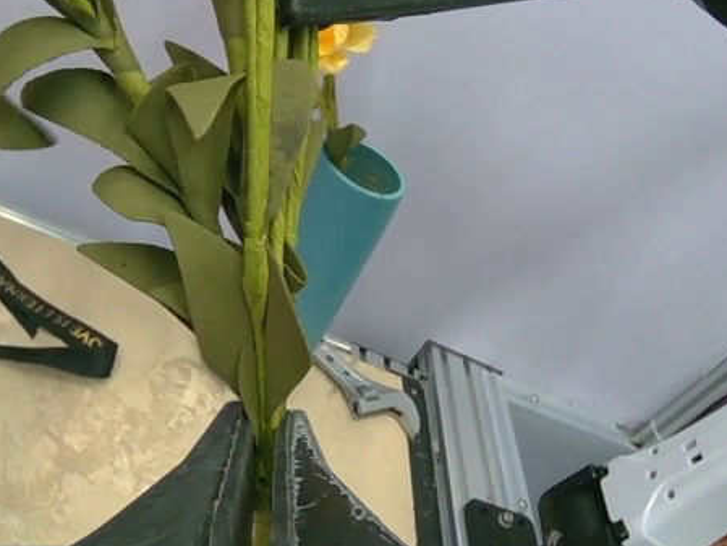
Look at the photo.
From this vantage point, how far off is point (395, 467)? Around 61.6 centimetres.
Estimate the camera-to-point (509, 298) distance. Around 74.0 centimetres.
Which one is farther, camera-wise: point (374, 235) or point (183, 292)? Point (374, 235).
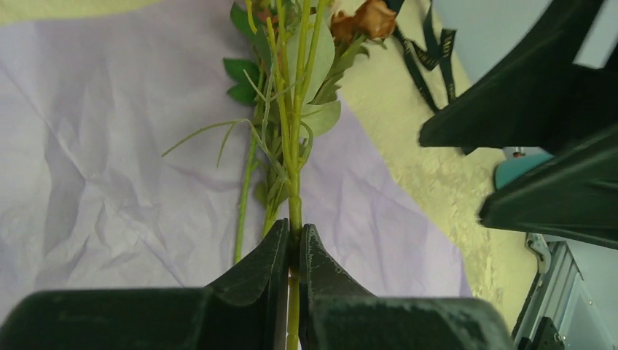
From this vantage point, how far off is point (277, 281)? Around 8.3 centimetres.
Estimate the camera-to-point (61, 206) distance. Around 21.6 centimetres.
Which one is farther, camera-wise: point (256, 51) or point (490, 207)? Point (256, 51).
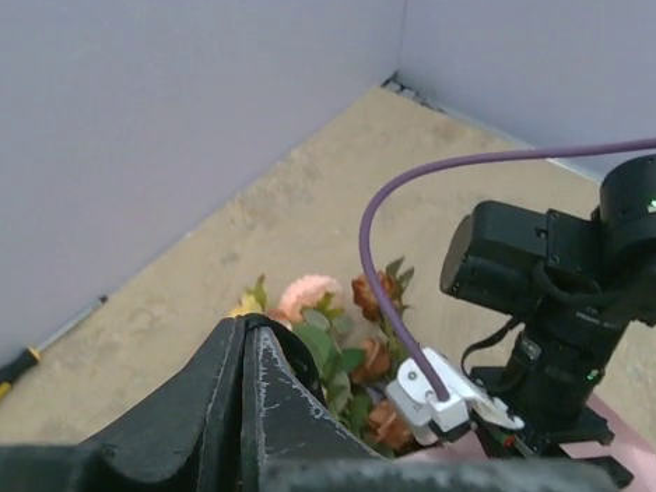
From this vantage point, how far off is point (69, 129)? Around 53.6 centimetres.
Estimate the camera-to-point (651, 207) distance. Around 34.0 centimetres.
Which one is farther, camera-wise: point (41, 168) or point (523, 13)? Point (523, 13).
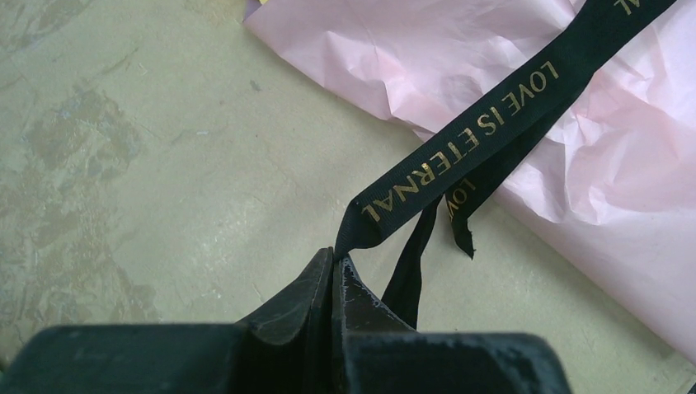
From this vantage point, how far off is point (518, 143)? Around 18.0 centimetres.
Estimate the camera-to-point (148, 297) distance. Around 26.4 centimetres.
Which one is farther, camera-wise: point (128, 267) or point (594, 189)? Point (128, 267).
